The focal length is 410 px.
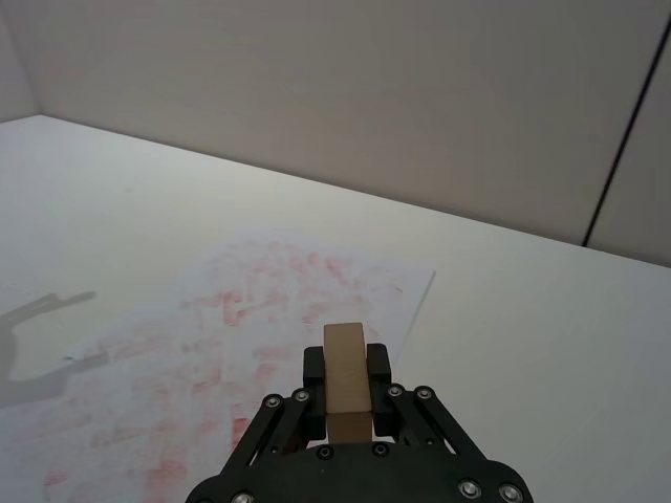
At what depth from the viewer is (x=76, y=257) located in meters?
0.392

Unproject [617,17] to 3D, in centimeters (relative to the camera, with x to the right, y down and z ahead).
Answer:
(21.3, -17.7, 30.9)

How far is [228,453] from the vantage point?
0.232m

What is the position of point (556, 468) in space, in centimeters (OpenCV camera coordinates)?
(12.3, 12.1, 22.7)

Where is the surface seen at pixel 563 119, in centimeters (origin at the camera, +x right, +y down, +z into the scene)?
(20.1, -11.6, 35.9)

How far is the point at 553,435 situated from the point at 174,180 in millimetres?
488

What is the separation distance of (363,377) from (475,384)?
0.489 feet

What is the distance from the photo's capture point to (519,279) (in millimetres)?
360

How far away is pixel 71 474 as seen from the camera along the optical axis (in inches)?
8.68

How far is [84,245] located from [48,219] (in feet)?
0.272

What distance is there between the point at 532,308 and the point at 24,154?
0.707 metres

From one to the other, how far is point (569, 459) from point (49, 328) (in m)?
0.364

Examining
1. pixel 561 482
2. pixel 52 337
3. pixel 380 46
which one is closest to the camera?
pixel 561 482

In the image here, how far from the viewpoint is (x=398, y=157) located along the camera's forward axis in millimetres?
460

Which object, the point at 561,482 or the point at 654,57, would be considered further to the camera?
the point at 654,57

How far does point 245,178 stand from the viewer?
1.770ft

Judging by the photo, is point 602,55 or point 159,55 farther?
point 159,55

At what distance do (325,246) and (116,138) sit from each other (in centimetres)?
47.1

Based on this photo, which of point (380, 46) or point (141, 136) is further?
point (141, 136)

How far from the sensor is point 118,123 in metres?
0.683

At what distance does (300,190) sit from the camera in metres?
0.508

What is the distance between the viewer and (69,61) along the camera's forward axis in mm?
669

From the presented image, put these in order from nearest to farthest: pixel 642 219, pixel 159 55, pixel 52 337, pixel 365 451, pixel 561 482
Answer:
pixel 365 451
pixel 561 482
pixel 52 337
pixel 642 219
pixel 159 55
